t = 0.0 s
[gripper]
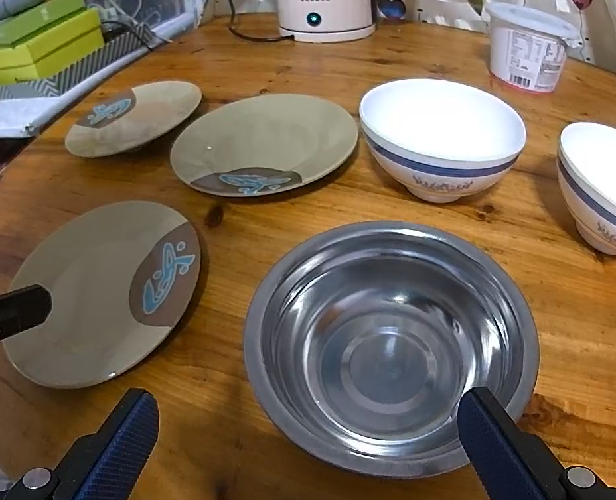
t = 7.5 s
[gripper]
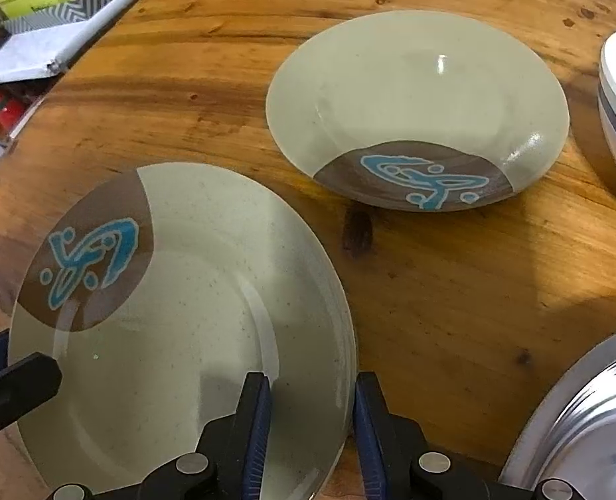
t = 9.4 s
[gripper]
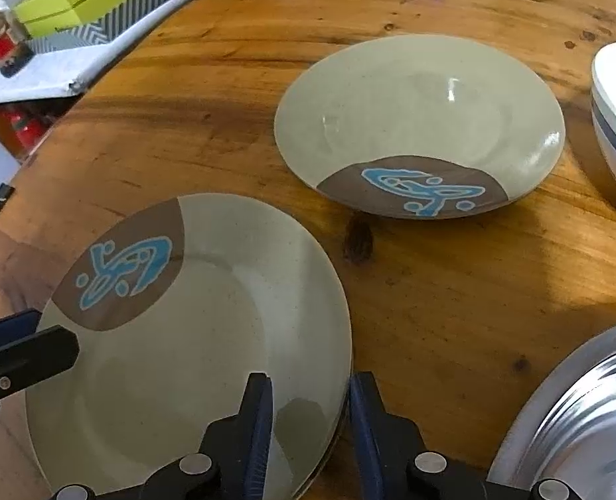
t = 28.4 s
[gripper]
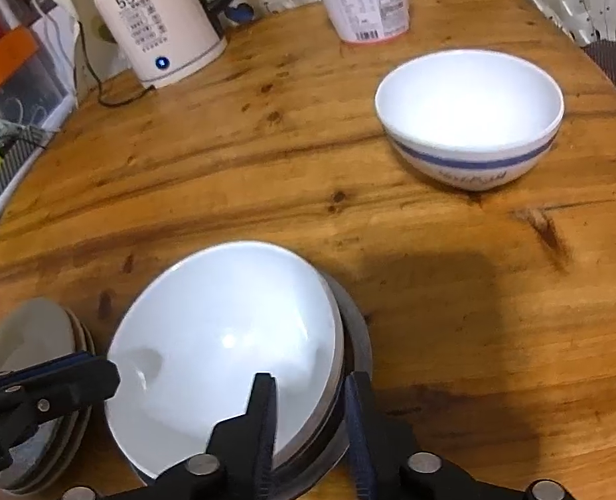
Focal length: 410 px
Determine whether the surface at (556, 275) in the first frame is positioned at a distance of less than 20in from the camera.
yes
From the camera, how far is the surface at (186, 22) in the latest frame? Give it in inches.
18.9in.
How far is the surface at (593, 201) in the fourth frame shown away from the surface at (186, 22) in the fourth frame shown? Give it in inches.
Close to 20.5in.
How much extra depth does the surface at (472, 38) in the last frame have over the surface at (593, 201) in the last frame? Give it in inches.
6.4in more distance.
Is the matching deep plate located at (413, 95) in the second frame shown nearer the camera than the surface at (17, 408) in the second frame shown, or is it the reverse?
The surface at (17, 408) in the second frame shown, it seems.
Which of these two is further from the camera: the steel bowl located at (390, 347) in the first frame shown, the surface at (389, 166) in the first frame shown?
Farther: the surface at (389, 166) in the first frame shown
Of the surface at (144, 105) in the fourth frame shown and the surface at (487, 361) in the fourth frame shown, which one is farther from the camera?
Probably the surface at (144, 105) in the fourth frame shown.
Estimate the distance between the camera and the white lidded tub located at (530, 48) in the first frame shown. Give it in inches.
Close to 14.4in.
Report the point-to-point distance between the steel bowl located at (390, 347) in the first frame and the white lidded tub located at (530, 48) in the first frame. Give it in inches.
About 15.0in.
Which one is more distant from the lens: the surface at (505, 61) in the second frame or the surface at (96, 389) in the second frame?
The surface at (505, 61) in the second frame, by depth.
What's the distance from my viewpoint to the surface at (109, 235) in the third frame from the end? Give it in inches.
6.1in or so.
